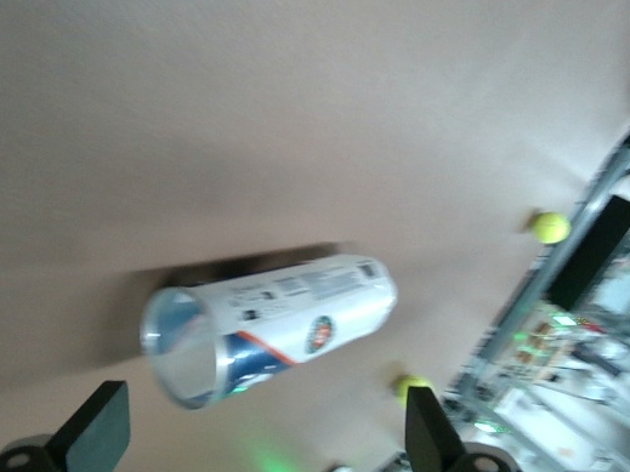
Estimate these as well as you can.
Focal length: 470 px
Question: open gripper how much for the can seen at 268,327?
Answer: ~6.5 centimeters

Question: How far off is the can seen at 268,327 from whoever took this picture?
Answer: ~29.0 centimeters

